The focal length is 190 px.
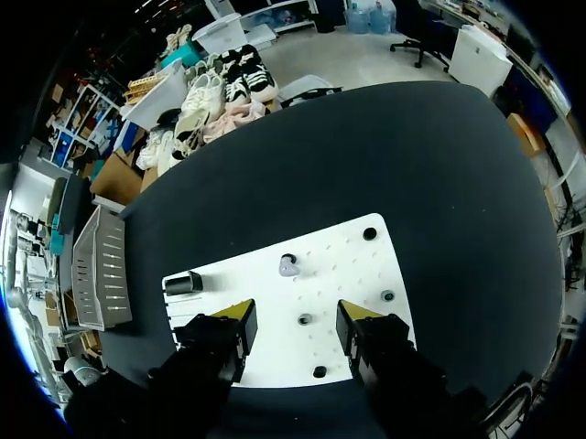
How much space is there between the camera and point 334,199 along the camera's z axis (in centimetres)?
20.0

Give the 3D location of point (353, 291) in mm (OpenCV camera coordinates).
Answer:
(53, 58, 168)

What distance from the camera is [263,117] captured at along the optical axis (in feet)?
0.84

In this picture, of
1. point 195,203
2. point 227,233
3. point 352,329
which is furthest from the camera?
point 195,203

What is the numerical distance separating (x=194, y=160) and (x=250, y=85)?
0.49 meters

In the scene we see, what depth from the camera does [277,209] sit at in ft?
0.70

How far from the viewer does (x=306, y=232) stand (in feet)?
0.66

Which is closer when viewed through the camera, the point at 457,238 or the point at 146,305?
the point at 457,238

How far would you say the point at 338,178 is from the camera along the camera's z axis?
0.20 meters

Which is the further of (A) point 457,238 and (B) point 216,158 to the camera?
(B) point 216,158

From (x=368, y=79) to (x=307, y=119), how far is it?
153.0 cm

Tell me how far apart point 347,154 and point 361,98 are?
0.11 m

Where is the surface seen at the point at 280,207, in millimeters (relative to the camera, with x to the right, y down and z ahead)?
(-18, -25, 213)

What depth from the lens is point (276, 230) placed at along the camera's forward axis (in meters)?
0.21

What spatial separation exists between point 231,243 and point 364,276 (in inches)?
5.99

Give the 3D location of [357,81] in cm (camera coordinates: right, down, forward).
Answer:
(48.6, -119.0, 116.0)

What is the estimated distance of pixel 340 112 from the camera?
224mm

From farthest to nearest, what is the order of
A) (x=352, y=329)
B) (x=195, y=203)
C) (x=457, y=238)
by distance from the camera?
(x=195, y=203) → (x=457, y=238) → (x=352, y=329)

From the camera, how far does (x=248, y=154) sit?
0.24 metres

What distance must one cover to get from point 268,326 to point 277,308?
0.02 metres

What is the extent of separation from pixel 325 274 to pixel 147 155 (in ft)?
3.04

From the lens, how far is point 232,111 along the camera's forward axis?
517mm
